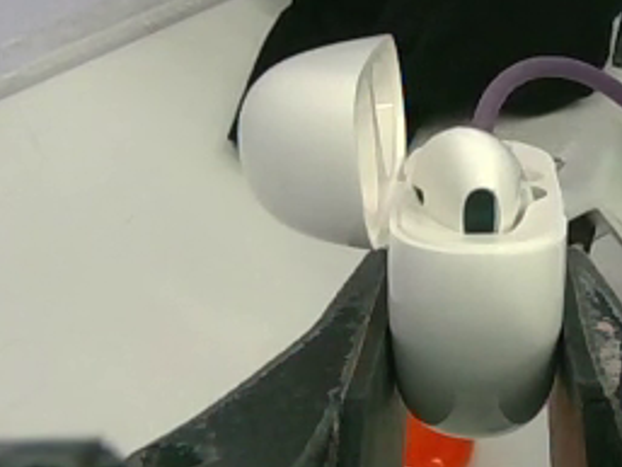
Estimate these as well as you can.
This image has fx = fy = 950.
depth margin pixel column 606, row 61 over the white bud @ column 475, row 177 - 46.2 centimeters
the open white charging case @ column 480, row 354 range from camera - 10.2 centimeters
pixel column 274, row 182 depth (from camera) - 11.3 centimeters
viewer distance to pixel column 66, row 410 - 43.6 centimeters
